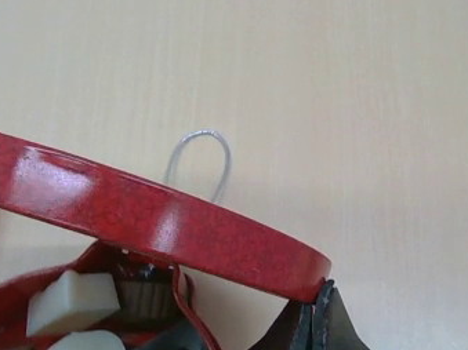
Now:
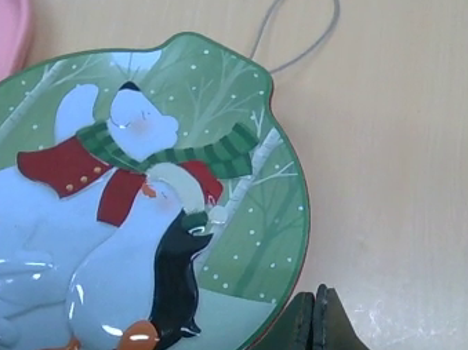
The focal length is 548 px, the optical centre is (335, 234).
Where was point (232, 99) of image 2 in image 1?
hidden
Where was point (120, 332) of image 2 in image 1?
out of view
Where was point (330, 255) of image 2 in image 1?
hidden
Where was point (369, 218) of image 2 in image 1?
hidden
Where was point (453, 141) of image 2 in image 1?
[362, 223]
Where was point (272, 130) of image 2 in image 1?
hidden
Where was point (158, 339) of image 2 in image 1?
out of view
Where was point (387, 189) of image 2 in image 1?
hidden
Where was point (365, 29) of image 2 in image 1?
[271, 135]
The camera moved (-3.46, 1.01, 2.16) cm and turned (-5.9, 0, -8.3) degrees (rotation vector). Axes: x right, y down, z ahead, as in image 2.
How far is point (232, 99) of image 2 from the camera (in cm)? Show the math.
Match in image 1: hidden, so can't triangulate
Depth by eye ≈ 17.6 cm
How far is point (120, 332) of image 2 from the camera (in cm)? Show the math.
Match in image 1: out of view, so can't triangulate
Depth by eye ≈ 14.7 cm
